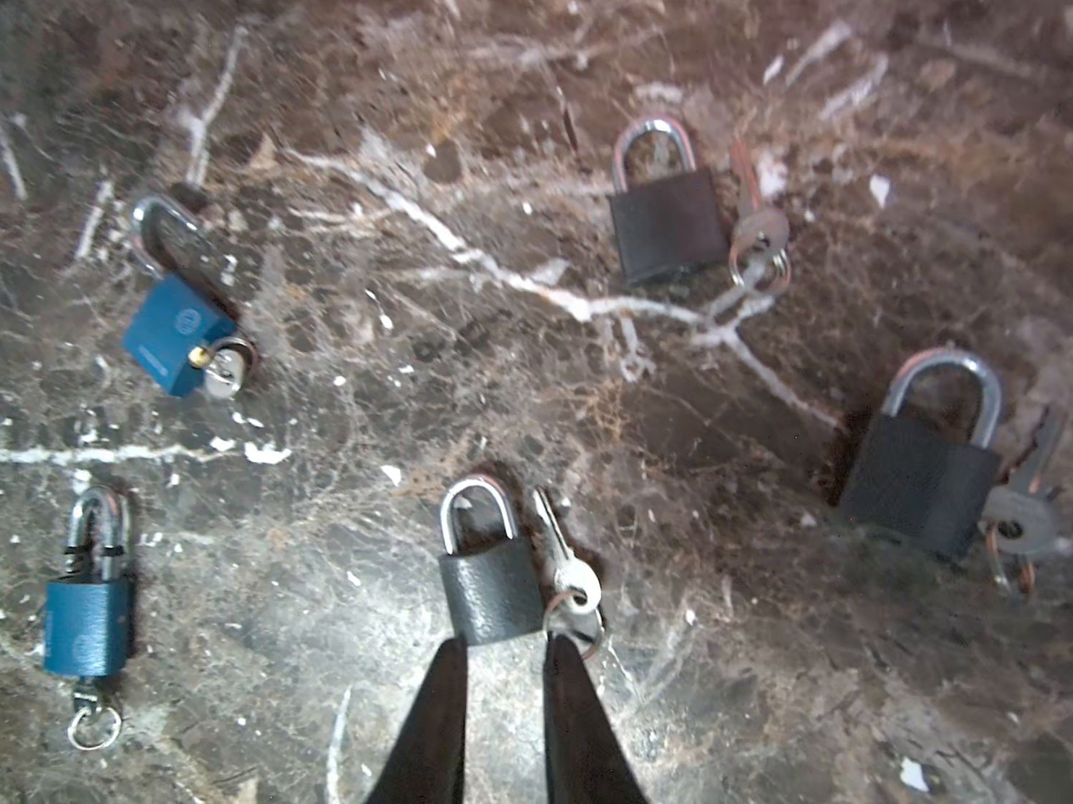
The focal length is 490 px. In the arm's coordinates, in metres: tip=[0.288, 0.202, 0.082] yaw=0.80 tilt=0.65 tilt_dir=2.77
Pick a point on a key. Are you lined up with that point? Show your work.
Key: pixel (572, 576)
Where the gripper would land if it went straight down: (558, 573)
Error right in the image ≈ 0.004 m
Error up in the image ≈ 0.000 m
Image right, in the arm's axes = (cos(yaw), sin(yaw)) = (cos(0.80), sin(0.80)) = (0.697, 0.717)
Image up, in the arm's axes = (-sin(yaw), cos(yaw)) = (-0.717, 0.697)
Move = error right · image right + error up · image up = 0.004 · (0.697, 0.717) + 0.000 · (-0.717, 0.697) = (0.003, 0.003) m
New position = tip + move = (0.288, 0.202) + (0.003, 0.003) = (0.291, 0.205) m
Length of the move = √(0.003² + 0.003²) = 0.004 m
Lined up (within 0.02 m)? 0.004 < 0.02, so yes
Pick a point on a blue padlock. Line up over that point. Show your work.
Blue padlock: pixel (88, 609)
Where the gripper would land if it went straight down: (558, 573)
Error right in the image ≈ -0.193 m
Error up in the image ≈ -0.021 m
Image right, in the arm's axes = (cos(yaw), sin(yaw)) = (cos(0.80), sin(0.80)) = (0.697, 0.717)
Image up, in the arm's axes = (-sin(yaw), cos(yaw)) = (-0.717, 0.697)
Move = error right · image right + error up · image up = -0.193 · (0.697, 0.717) + (-0.021) · (-0.717, 0.697) = (-0.119, -0.153) m
New position = tip + move = (0.288, 0.202) + (-0.119, -0.153) = (0.169, 0.049) m
Length of the move = √((-0.119)² + (-0.153)²) = 0.194 m
Lined up before moving (within 0.02 m)? 0.194 ≥ 0.02, so no
